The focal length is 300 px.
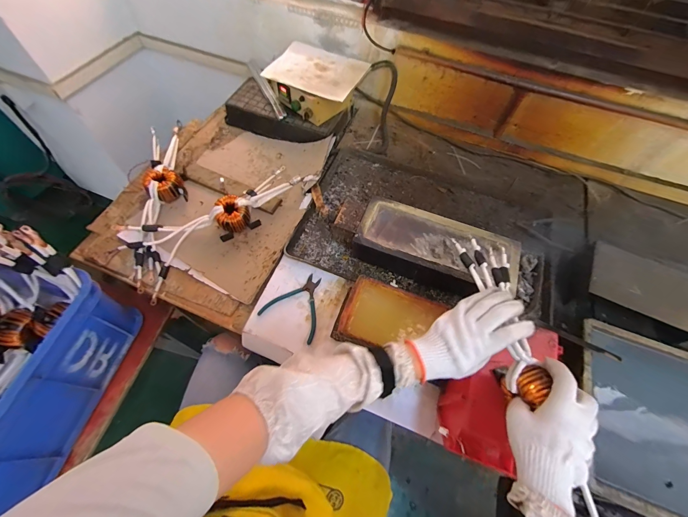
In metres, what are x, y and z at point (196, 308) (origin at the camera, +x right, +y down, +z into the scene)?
(-0.327, 0.110, 0.659)

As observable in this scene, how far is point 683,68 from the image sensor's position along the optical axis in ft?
2.161

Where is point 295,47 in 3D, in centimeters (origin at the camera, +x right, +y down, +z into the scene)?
(-14.8, -63.5, 89.6)

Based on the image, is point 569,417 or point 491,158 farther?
point 491,158

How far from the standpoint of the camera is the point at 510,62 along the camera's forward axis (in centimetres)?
76.4

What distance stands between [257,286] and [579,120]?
3.170 ft

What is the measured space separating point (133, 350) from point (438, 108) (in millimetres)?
1065

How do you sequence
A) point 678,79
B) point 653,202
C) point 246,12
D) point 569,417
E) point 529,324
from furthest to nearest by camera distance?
point 246,12 > point 653,202 > point 678,79 > point 529,324 > point 569,417

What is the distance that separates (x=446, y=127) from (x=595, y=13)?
0.403m

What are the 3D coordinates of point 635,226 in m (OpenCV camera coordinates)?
(0.812, -0.088, 0.826)

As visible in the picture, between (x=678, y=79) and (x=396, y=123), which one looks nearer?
(x=678, y=79)

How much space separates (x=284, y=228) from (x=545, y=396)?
609 millimetres

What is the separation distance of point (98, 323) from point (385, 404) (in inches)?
23.07

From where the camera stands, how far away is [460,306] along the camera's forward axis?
0.437m

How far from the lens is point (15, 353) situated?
62.4cm

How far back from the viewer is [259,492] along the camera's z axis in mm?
474

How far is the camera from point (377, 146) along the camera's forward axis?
36.11 inches

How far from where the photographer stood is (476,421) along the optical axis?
43.9cm

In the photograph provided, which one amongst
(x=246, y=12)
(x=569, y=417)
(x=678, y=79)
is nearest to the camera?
(x=569, y=417)

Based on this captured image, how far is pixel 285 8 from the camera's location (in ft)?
2.811

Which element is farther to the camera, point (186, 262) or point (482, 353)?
point (186, 262)

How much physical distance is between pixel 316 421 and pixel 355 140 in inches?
32.03

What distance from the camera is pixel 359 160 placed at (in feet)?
2.838
